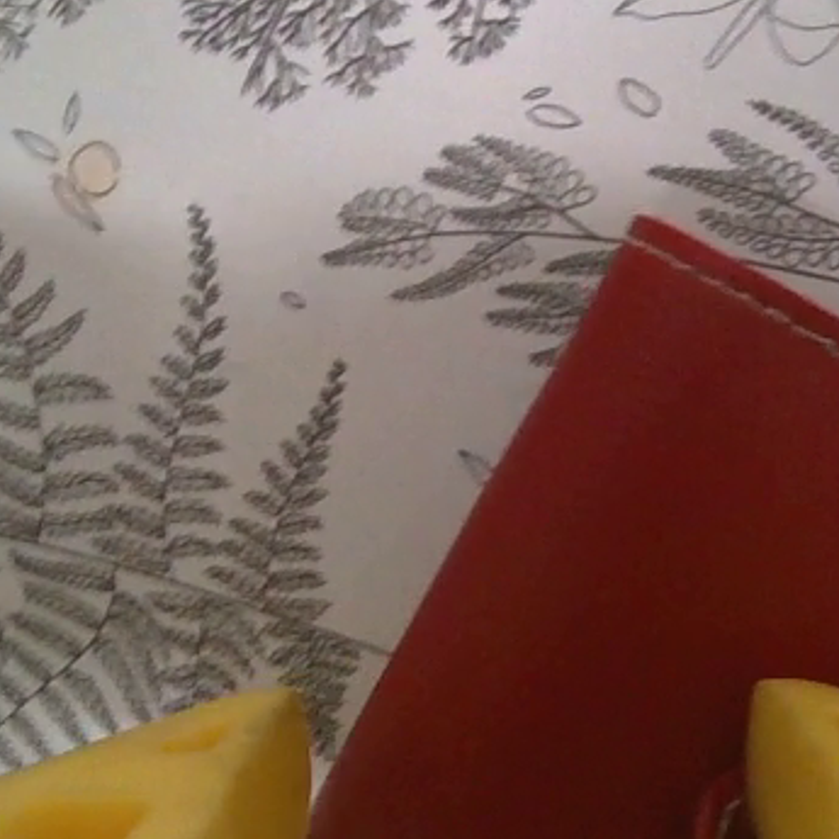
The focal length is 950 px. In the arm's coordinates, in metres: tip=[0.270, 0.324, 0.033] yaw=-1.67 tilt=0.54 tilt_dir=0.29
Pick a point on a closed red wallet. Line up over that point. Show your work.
Closed red wallet: pixel (803, 541)
Where the gripper would land: (529, 728)
Error right in the image ~ 0.026 m
Error up in the image ~ 0.019 m
Image right, in the arm's axes = (cos(yaw), sin(yaw)) = (cos(-1.67), sin(-1.67)) = (-0.099, -0.995)
Image up, in the arm's axes = (-sin(yaw), cos(yaw)) = (0.995, -0.099)
Move = error right * image right + error up * image up = 0.026 * (-0.099, -0.995) + 0.019 * (0.995, -0.099) = (0.016, -0.028) m
New position = tip + move = (0.270, 0.324) + (0.016, -0.028) = (0.286, 0.296) m
Length of the move = sqrt(0.016**2 + (-0.028)**2) = 0.032 m
Lined up before the move (within 0.02 m)? 0.032 >= 0.02, so no
